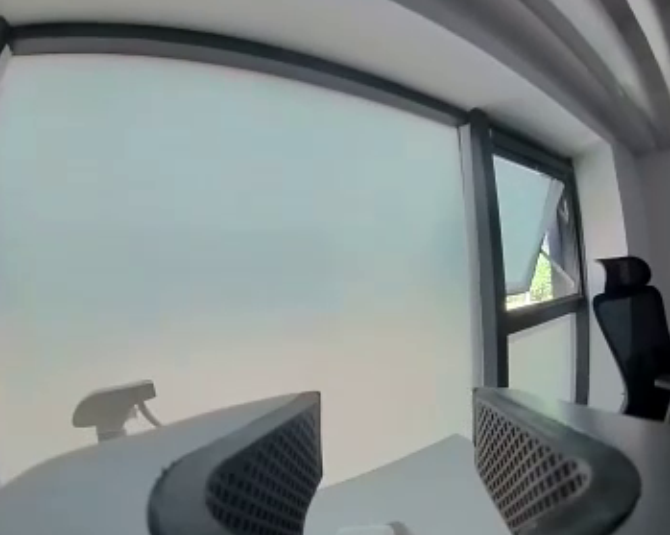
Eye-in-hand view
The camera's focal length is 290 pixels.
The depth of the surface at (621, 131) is 1.10 meters.
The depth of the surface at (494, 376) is 0.93 meters.
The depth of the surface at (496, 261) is 0.95 meters.
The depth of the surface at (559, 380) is 1.22 meters.
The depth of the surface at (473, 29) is 0.63 meters.
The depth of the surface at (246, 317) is 0.74 meters.
